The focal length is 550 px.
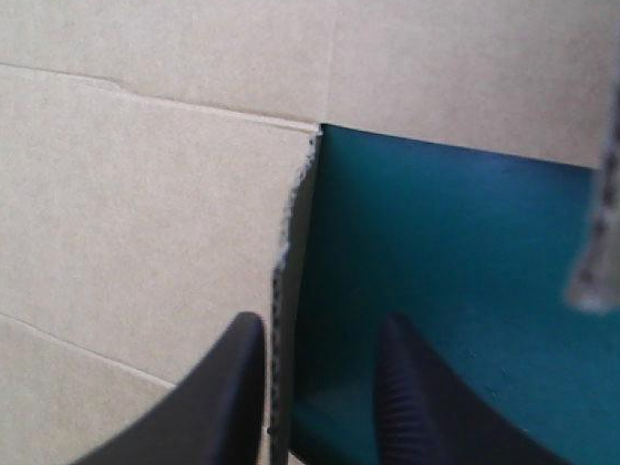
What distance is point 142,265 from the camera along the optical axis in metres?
0.205

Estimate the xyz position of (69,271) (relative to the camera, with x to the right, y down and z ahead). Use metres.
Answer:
(-0.097, 0.016, 0.224)

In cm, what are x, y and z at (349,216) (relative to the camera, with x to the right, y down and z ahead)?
(1.2, -0.5, 16.4)

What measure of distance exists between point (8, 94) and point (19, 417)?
0.476ft

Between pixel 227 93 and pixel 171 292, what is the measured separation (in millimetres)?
76

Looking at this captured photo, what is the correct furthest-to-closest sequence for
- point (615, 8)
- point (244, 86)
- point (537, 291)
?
point (244, 86)
point (537, 291)
point (615, 8)

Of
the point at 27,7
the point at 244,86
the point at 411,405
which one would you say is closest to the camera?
the point at 411,405

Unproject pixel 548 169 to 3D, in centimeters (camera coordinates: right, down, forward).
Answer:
(6.0, -1.6, 13.6)

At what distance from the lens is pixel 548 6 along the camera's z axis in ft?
0.420

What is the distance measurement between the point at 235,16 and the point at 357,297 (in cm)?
9.4

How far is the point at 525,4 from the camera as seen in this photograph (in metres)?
0.130

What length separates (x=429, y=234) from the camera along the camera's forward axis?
154 mm

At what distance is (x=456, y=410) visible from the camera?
8.3 centimetres

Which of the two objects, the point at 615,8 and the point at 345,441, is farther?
the point at 345,441

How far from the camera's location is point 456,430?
3.04 inches

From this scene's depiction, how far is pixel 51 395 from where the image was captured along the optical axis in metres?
0.244

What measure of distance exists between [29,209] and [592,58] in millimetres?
209

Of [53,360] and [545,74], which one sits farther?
[53,360]

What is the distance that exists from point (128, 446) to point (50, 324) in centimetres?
18.5

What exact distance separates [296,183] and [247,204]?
0.075 feet

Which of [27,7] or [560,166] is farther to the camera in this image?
[27,7]

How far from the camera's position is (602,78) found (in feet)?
0.414

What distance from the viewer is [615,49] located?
0.124m
